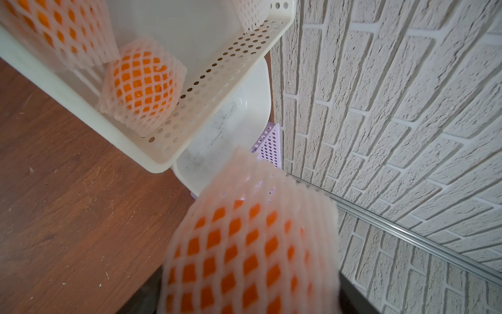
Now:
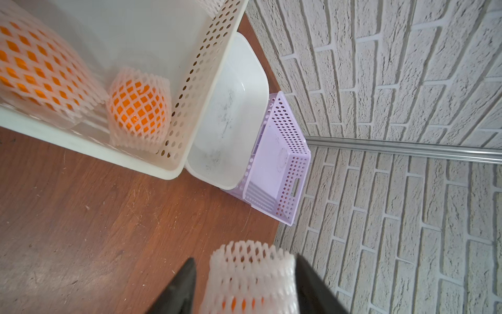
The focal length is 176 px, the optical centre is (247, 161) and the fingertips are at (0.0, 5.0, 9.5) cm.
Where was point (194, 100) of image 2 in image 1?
[204, 99]
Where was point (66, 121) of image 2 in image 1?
[60, 63]
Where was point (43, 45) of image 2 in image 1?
out of view
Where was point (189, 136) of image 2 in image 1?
[189, 133]
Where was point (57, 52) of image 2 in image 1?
out of view
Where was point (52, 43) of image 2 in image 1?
out of view
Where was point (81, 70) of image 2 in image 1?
[104, 18]
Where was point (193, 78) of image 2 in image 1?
[208, 78]
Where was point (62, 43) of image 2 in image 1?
out of view
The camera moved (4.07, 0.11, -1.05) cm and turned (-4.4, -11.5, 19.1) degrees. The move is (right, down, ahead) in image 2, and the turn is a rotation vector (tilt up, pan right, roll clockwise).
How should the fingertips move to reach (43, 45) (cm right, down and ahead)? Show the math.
Same point in image 1: out of view, so can't triangulate
Estimated depth ≈ 14.2 cm
Right of the camera ≈ -16.5 cm
Down from the camera ≈ -8.8 cm
From the fingertips = (right, down, depth) − fingertips = (-16.5, -8.8, 14.2) − (0.0, 5.0, 9.5) = (-16.5, -13.8, 4.7) cm
Would closing now pinch that exact spot? no
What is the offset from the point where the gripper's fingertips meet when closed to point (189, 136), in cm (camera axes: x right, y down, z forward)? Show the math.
Same point in image 1: (189, 133)
Lens distortion: small
With the camera's turn undone = (189, 133) rotated by (4.4, 11.5, -19.1) degrees = (217, 135)
Shift in x = 217 − 189 = 28 px
Pixels from centre = 217 − 247 = -30 px
Depth = (focal length × move right − pixels from centre × move ahead) ÷ shift = (176 × 4.07 − (-30) × (-1.05)) ÷ 28 = (716.32 − 31.5) ÷ 28 = 684.82 ÷ 28 = 24.5 cm
Right of the camera ≈ -8.0 cm
Down from the camera ≈ -3.3 cm
From the fingertips = (right, down, depth) − fingertips = (-8.0, -3.3, 24.5) − (0.0, 5.0, 9.5) = (-8.0, -8.3, 15.0) cm
Would closing now pinch that exact spot? no
